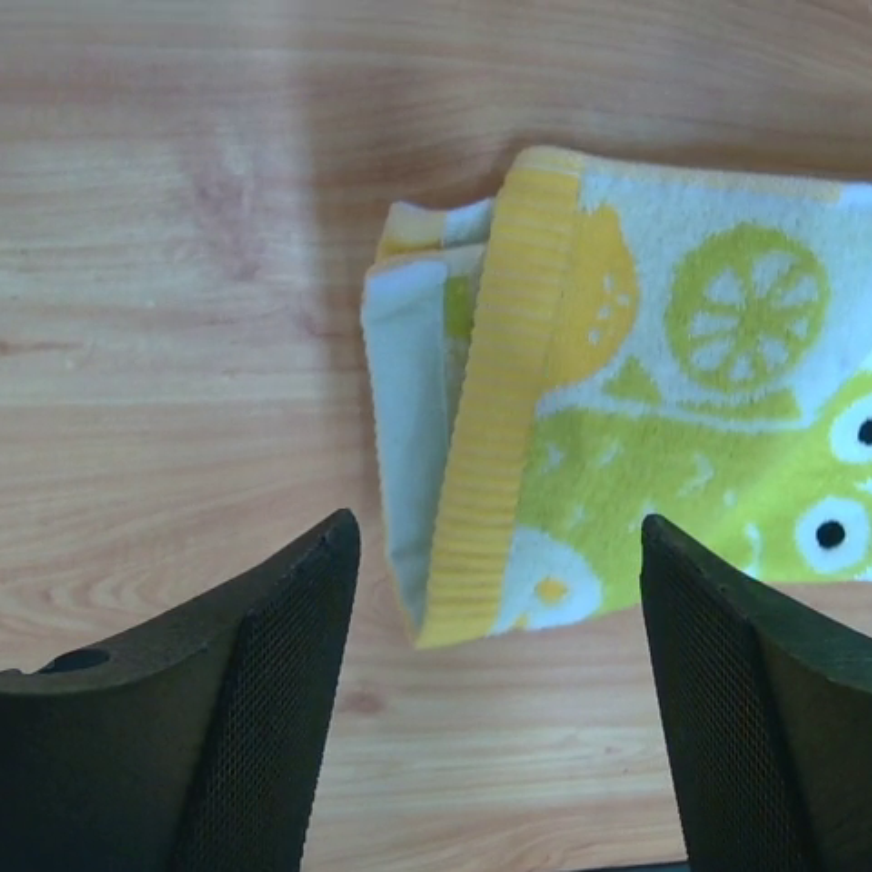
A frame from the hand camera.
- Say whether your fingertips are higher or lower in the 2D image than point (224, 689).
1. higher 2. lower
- 1
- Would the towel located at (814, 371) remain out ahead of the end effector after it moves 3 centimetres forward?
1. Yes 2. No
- 1
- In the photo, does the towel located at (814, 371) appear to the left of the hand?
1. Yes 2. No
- 2
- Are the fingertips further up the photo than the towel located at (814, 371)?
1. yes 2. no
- 2
